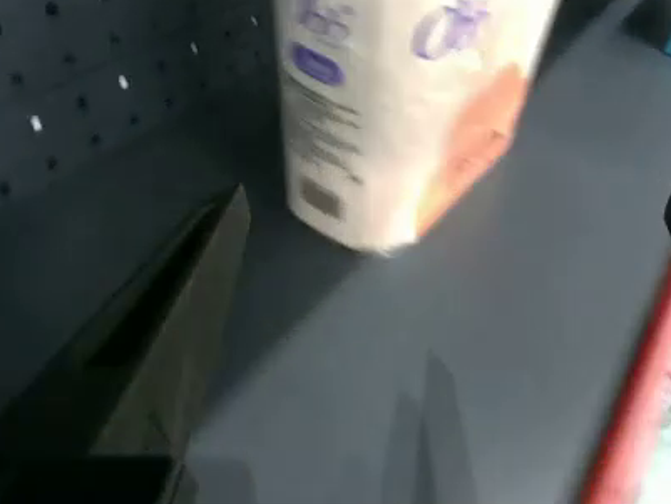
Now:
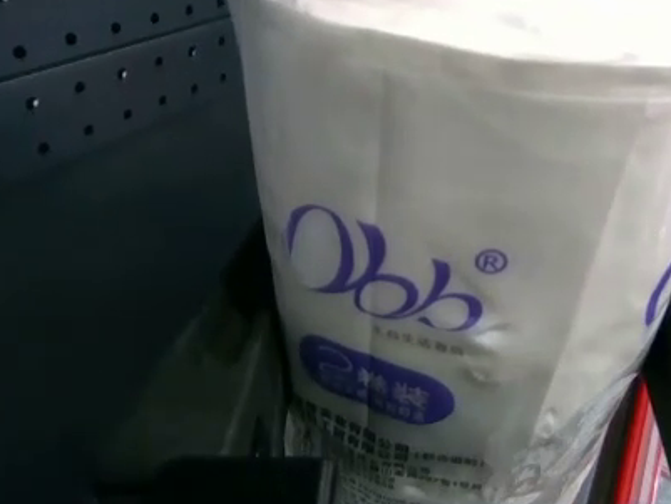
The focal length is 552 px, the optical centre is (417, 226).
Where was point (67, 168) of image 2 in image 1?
[219, 100]
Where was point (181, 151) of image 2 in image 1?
hidden
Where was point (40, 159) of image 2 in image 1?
[201, 93]
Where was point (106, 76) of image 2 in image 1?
[246, 23]
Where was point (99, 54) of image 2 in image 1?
[243, 5]
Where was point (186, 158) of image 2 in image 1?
hidden
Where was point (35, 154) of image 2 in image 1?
[198, 90]
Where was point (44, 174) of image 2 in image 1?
[204, 106]
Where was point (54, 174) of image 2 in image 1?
[211, 106]
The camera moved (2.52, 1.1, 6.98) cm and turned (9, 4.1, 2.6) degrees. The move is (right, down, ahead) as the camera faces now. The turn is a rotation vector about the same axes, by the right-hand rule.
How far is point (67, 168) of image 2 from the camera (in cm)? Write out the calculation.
Same point in image 1: (219, 100)
Lens distortion: small
Corrected for the turn = (219, 100) rotated by (-9, -4.1, -2.6) degrees = (174, 196)
Parallax in x = 174 - 67 = 107 px
Pixels from centre = 174 - 417 = -243 px
Depth = (focal length · move right - pixels from centre · move ahead) / parallax = (552 · 2.52 - (-243) · 6.98) / 107 = (1391.04 - (-1696.14)) / 107 = 3087.18 / 107 = 28.9 cm
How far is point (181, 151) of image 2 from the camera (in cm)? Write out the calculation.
Same point in image 1: hidden, so can't triangulate
Estimated depth ≈ 32.2 cm
